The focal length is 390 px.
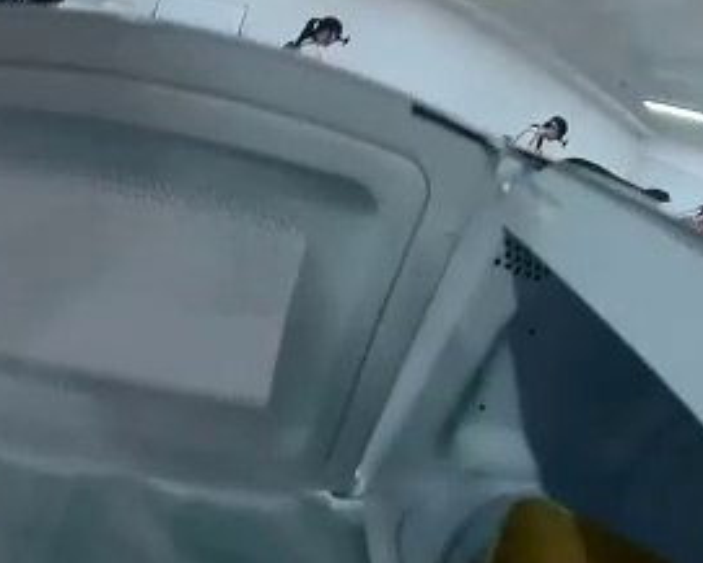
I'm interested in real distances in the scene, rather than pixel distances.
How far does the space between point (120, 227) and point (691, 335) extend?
208 mm

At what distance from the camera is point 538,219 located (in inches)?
5.39

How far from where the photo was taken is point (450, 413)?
8.42 inches

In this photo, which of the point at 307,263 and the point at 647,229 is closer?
the point at 647,229

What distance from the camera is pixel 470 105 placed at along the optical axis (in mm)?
5411

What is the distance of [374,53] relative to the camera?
5.241m

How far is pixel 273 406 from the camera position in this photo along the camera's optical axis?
0.217m

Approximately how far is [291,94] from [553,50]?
643.5 cm

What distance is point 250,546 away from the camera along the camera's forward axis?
8.45 inches

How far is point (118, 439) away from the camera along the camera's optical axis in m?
0.222

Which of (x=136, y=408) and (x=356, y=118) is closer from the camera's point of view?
(x=356, y=118)

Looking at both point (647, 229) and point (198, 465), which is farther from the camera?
point (198, 465)

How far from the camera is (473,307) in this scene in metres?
0.183

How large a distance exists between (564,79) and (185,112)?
6468 mm

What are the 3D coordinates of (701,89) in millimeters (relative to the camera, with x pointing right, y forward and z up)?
(4351, 3966, 2971)

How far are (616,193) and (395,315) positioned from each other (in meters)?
0.115

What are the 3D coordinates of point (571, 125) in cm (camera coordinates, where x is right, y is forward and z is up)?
(310.8, 535.5, 251.4)

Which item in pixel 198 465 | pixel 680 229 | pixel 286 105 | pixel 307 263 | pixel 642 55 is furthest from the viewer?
pixel 642 55

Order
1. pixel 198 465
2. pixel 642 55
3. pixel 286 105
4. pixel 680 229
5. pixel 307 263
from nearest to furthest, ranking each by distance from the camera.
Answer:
pixel 680 229 < pixel 286 105 < pixel 307 263 < pixel 198 465 < pixel 642 55

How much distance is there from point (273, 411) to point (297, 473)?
0.055 metres

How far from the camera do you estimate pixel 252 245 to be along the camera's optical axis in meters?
0.180

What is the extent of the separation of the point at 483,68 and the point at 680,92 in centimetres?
279.0

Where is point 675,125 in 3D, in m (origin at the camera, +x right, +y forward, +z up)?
(4.468, 4.599, 2.638)
